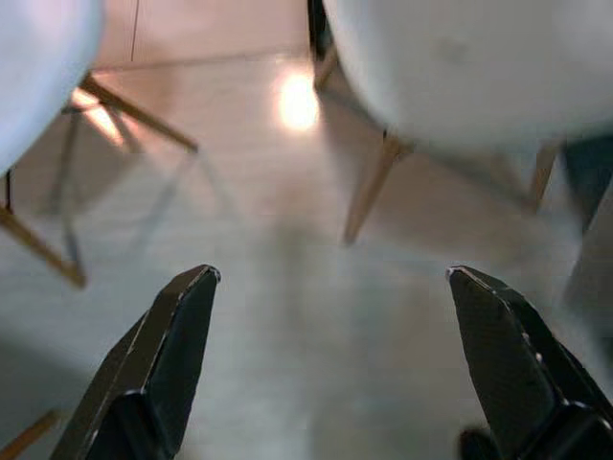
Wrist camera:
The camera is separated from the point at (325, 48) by 87 cm.
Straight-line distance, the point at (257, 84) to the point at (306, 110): 14 cm.
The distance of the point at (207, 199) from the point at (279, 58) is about 37 cm.
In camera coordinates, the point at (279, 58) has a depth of 88 cm.
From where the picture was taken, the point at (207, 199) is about 79 cm away.
